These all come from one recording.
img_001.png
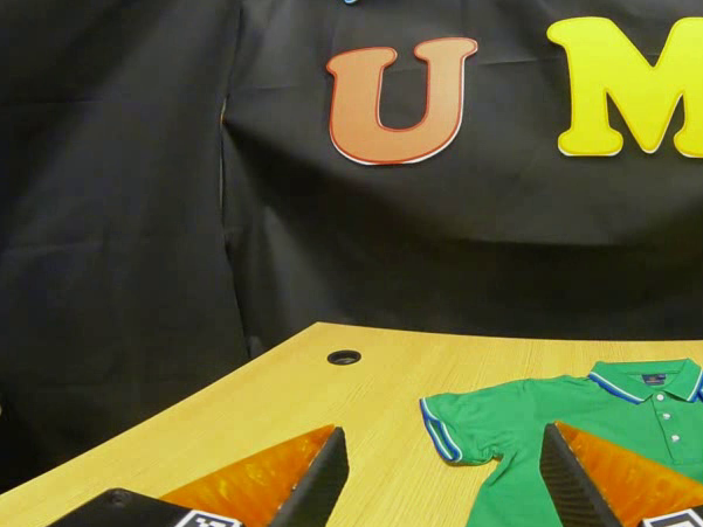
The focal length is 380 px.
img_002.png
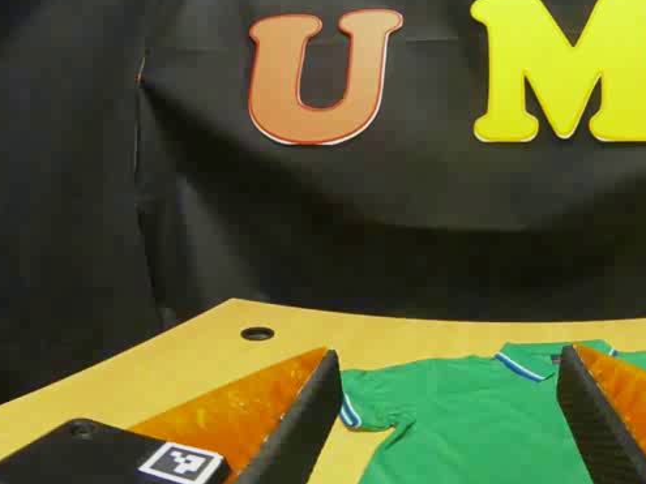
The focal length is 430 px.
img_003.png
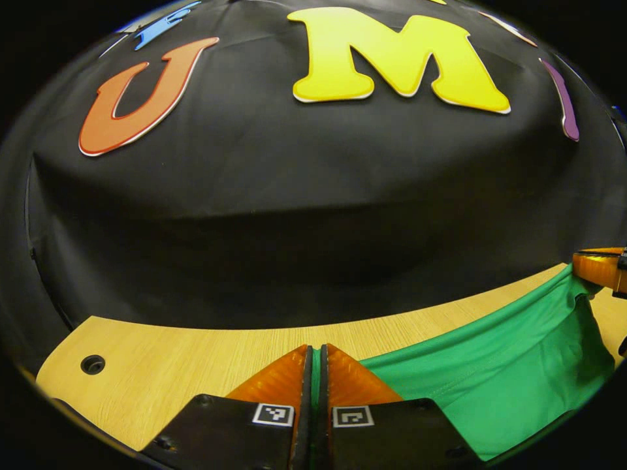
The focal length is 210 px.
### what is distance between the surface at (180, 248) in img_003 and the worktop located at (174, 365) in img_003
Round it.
18 centimeters

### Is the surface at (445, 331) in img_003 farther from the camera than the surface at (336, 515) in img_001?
no

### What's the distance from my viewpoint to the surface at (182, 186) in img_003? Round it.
22 centimeters

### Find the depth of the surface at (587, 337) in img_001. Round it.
55 centimeters

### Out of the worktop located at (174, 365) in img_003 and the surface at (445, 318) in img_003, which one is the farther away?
the surface at (445, 318) in img_003

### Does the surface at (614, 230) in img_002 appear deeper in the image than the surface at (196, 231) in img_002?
no

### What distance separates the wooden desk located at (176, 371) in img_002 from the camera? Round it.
58 centimeters

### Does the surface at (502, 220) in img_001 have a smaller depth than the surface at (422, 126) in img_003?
no

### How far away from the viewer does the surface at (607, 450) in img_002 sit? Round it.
8 centimeters

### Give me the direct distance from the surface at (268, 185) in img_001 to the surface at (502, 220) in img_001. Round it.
53 centimeters

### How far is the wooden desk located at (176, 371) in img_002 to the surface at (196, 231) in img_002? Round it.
47 centimeters

